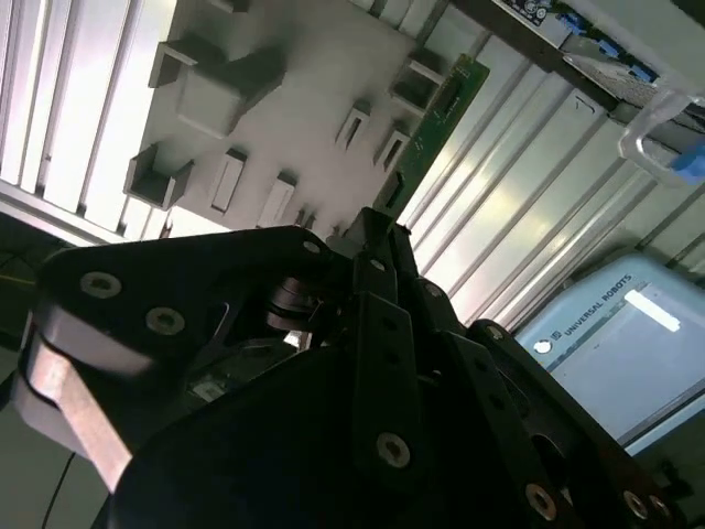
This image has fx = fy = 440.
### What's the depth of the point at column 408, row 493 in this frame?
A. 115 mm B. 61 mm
B.

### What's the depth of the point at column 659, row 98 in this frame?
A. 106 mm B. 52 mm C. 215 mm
C.

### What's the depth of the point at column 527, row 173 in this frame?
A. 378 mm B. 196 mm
A.

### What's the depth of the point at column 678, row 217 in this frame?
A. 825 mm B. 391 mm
B.

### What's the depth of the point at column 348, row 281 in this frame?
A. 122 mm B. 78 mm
A.

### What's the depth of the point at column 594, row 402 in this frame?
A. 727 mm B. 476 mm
B.

